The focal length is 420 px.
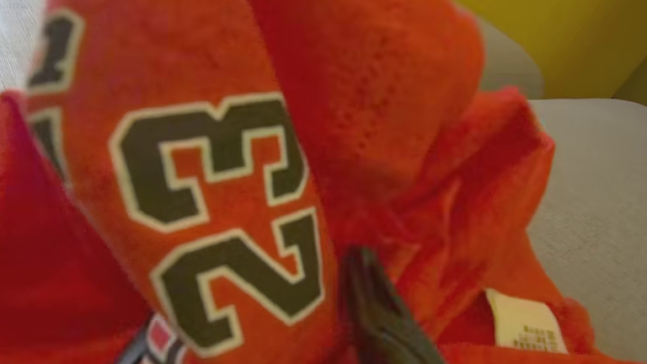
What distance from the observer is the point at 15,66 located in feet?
2.584

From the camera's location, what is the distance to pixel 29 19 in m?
0.945

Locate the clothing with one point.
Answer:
(207, 99)

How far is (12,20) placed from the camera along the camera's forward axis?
3.008 feet

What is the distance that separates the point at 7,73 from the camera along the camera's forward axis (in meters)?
0.761
